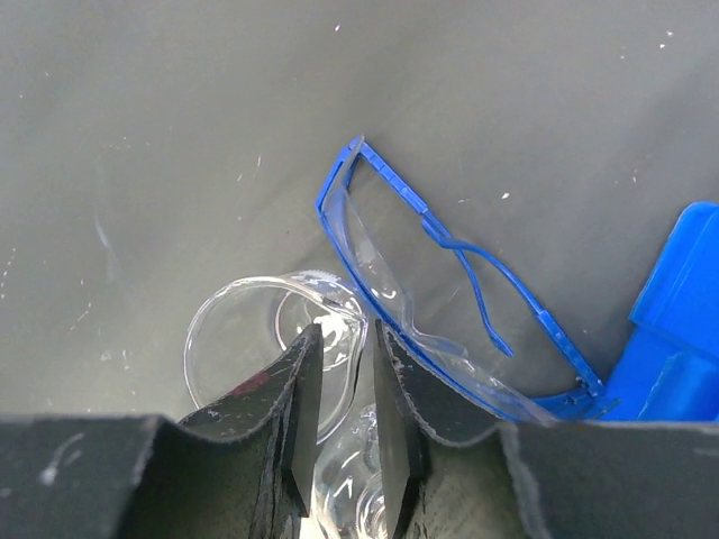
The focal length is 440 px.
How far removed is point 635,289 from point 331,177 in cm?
13.9

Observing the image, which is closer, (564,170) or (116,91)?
(564,170)

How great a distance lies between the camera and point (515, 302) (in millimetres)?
192

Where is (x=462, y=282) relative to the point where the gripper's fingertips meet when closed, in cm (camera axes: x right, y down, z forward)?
(4.9, -1.6, 4.5)

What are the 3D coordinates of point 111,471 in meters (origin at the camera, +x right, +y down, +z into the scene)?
(-0.018, 0.014, 0.032)

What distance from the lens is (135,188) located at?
215 millimetres

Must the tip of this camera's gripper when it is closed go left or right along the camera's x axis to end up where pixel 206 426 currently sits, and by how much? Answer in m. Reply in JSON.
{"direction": "left", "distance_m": 0.020}

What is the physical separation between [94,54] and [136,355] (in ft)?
0.493

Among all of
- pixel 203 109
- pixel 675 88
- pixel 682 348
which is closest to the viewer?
pixel 682 348

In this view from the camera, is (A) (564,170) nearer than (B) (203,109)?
Yes

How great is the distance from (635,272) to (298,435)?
0.165m

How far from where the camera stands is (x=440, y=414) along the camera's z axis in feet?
0.251

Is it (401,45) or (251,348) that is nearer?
(401,45)

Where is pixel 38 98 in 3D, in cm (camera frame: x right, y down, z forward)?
(-16.2, -8.8, 21.9)

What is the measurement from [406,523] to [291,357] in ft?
0.165

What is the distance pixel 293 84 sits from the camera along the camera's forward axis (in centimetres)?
19.9

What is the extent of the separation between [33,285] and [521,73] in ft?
0.854

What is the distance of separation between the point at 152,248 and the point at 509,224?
169mm

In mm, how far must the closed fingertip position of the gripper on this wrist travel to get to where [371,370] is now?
60

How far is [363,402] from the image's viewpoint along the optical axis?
0.204 metres

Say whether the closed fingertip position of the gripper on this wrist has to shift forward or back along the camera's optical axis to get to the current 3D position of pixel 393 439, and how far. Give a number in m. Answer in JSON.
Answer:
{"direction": "back", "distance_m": 0.066}

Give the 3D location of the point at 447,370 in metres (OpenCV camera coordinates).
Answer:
(0.039, 0.043, 0.194)

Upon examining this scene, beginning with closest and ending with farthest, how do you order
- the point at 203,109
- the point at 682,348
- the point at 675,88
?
the point at 682,348 < the point at 675,88 < the point at 203,109

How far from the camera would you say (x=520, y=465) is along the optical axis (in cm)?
3.2

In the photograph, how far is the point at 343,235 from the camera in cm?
20.0

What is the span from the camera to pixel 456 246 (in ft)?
0.632

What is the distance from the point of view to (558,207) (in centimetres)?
18.6
